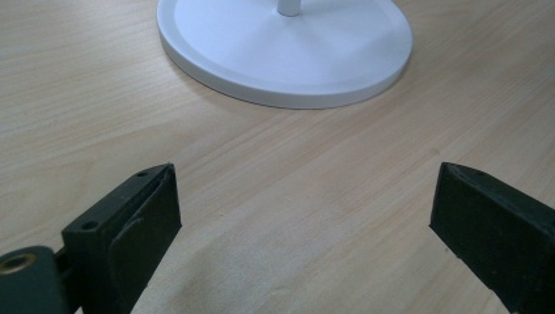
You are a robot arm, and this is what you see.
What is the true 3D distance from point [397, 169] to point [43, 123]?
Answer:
20.7 cm
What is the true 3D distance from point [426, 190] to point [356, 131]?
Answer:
5.3 cm
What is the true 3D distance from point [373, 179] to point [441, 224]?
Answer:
7.2 cm
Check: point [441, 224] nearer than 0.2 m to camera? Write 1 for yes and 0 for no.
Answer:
1
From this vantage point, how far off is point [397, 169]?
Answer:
16.8 cm
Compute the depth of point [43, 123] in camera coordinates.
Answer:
16.2 cm
